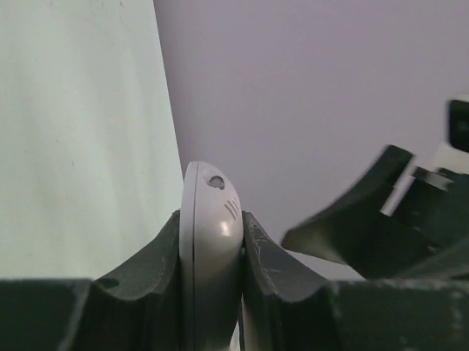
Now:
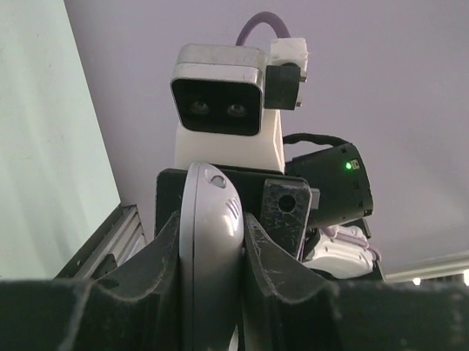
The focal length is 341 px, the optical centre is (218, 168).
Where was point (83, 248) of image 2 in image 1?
hidden
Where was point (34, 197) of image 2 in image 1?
[127, 222]
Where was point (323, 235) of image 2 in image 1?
hidden
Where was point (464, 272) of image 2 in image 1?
out of view
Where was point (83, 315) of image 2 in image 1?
on the gripper
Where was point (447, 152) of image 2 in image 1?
out of view
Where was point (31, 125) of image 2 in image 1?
[130, 157]
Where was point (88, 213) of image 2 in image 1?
hidden
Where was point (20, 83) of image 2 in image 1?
[126, 120]
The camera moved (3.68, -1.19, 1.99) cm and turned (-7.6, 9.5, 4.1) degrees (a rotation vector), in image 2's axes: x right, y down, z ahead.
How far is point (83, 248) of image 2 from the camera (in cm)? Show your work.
Same point in image 1: hidden, so can't triangulate
Estimated depth ≈ 55.7 cm
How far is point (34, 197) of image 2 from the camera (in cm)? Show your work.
Same point in image 1: (127, 222)
Lens distortion: small
Without the rotation = (127, 222) rotated by (7.6, -9.5, -4.1) degrees = (68, 187)
Disparity in x = 68 − 34 = 34 px
Pixels from centre = 68 − 218 = -150 px
Depth = (focal length × move right − pixels from centre × move ahead) ÷ disparity = (341 × 3.68 − (-150) × 1.99) ÷ 34 = (1254.88 − (-298.5)) ÷ 34 = 1553.38 ÷ 34 = 45.7 cm
